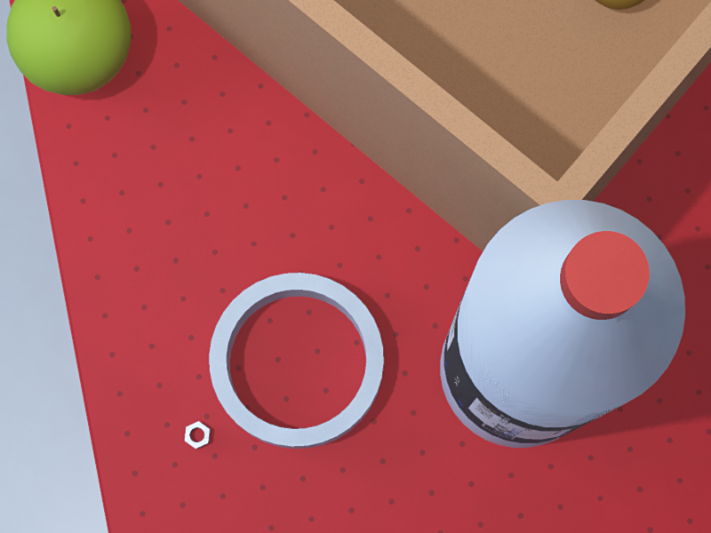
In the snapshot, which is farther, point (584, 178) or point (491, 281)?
point (584, 178)

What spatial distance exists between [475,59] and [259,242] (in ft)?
0.53

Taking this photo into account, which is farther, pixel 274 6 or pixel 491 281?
pixel 274 6

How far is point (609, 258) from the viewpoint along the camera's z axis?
549mm

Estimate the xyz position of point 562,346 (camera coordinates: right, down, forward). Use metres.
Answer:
(0.079, 0.031, 0.586)

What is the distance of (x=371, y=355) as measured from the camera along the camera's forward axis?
2.729 feet

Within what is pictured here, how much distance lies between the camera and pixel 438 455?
2.776ft

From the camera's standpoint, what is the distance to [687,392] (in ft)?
2.79

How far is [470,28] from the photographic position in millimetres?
886

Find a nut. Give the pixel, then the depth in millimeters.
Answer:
(194, 427), 843 millimeters

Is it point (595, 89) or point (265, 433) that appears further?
point (595, 89)

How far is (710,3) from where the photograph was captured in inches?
28.08

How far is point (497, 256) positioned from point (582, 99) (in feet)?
0.94

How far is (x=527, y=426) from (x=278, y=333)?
0.20 m

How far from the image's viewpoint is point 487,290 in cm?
61.5

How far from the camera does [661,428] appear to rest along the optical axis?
848 millimetres

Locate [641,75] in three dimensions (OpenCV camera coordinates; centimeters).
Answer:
(16.4, -10.9, 88.1)

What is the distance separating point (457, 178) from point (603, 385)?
0.635 feet
